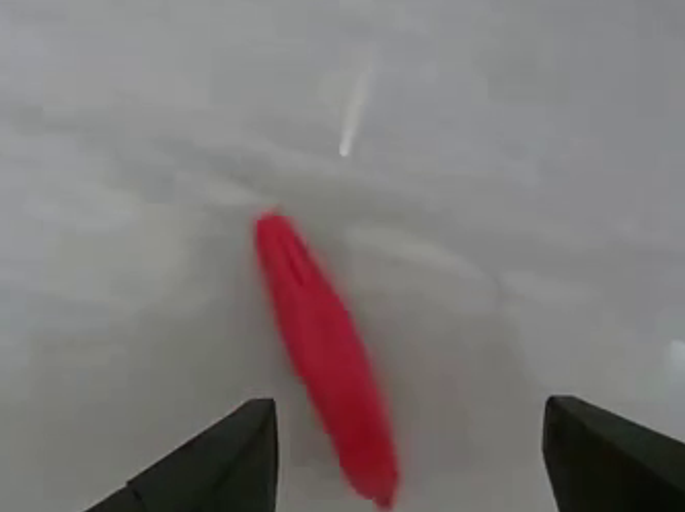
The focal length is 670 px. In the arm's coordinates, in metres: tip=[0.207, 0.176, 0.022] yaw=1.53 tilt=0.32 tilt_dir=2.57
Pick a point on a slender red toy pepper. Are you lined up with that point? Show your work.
Slender red toy pepper: pixel (323, 360)
Spot straight below the gripper: (381, 410)
Offset right in the image ≈ -0.010 m
Offset up in the image ≈ 0.010 m
Image right, in the arm's axes = (cos(yaw), sin(yaw)) = (cos(1.53), sin(1.53)) = (0.041, 0.999)
Image up, in the arm's axes = (-sin(yaw), cos(yaw)) = (-0.999, 0.041)
Move = offset right × image right + offset up × image up = -0.010 × (0.041, 0.999) + 0.010 × (-0.999, 0.041) = (-0.010, -0.010) m
New position = tip + move = (0.207, 0.176) + (-0.010, -0.010) = (0.197, 0.166) m
Distance to move = √((-0.010)² + (-0.010)²) = 0.014 m
Lined up (within 0.02 m)? 0.014 < 0.02, so yes
